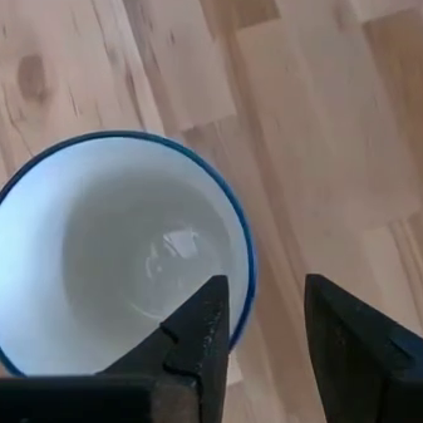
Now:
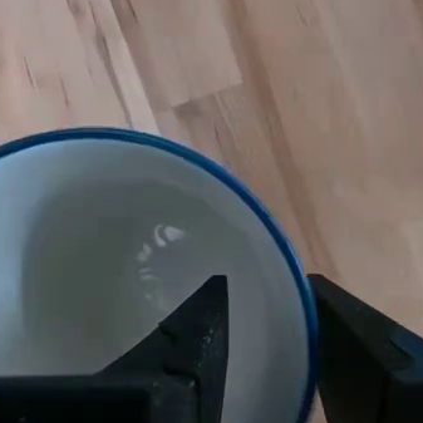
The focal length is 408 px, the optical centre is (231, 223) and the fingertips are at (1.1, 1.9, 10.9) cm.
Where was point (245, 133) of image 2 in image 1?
[237, 153]
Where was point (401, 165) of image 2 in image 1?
[361, 183]
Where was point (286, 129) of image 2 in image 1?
[270, 151]
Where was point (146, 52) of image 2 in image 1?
[163, 89]
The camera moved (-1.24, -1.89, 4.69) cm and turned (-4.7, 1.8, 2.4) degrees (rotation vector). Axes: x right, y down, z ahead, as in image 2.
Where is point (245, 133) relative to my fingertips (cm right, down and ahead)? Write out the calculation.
Same point in image 1: (237, 153)
Lens distortion: small
Corrected for the turn = (237, 153) rotated by (4.7, -1.8, -2.4) degrees = (220, 118)
Parallax in x = 220 − 245 = -25 px
Pixels from centre = 220 − 231 = -11 px
Depth = (focal length × move right − pixels from centre × move ahead) ÷ parallax = (408 × (-1.24) − (-11) × 4.69) ÷ (-25) = (-505.92 − (-51.59)) ÷ (-25) = -454.33 ÷ (-25) = 18.2 cm
Right of the camera = (x − centre x) × depth ÷ focal length = (245 − 231) × 18.2 ÷ 408 = 0.6 cm
Down from the camera = (y − centre y) × depth ÷ focal length = (133 − 223) × 18.2 ÷ 408 = -4.0 cm
Offset = (right, down, depth) − fingertips = (0.6, -4.0, 18.2) − (1.1, 1.9, 10.9) = (-0.5, -5.9, 7.3) cm
Between the fingers? no
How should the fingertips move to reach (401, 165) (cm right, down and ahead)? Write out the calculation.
Same point in image 1: (361, 183)
Lens distortion: small
Corrected for the turn = (361, 183) rotated by (4.7, -1.8, -2.4) degrees = (346, 144)
Parallax in x = 346 − 401 = -55 px
Pixels from centre = 346 − 231 = 115 px
Depth = (focal length × move right − pixels from centre × move ahead) ÷ parallax = (408 × (-1.24) − 115 × 4.69) ÷ (-55) = (-505.92 − 539.35) ÷ (-55) = -1045.27 ÷ (-55) = 19.0 cm
Right of the camera = (x − centre x) × depth ÷ focal length = (401 − 231) × 19.0 ÷ 408 = 7.9 cm
Down from the camera = (y − centre y) × depth ÷ focal length = (165 − 223) × 19.0 ÷ 408 = -2.7 cm
Offset = (right, down, depth) − fingertips = (7.9, -2.7, 19.0) − (1.1, 1.9, 10.9) = (6.8, -4.6, 8.1) cm
Between the fingers? no
